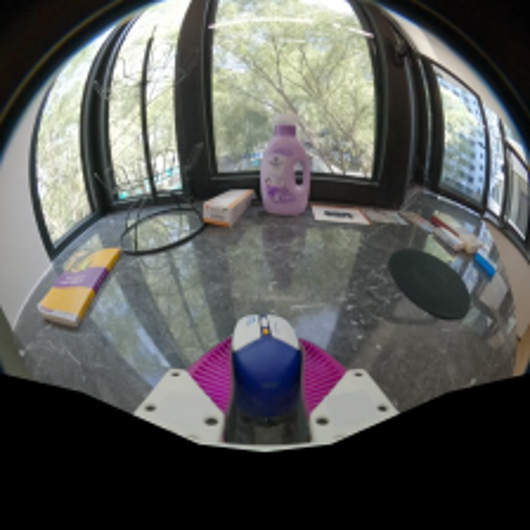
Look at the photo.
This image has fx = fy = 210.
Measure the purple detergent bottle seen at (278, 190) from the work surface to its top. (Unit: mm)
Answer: around 253 millimeters
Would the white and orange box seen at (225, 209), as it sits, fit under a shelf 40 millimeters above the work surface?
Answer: no
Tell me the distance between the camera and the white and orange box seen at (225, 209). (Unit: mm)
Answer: around 467 millimeters
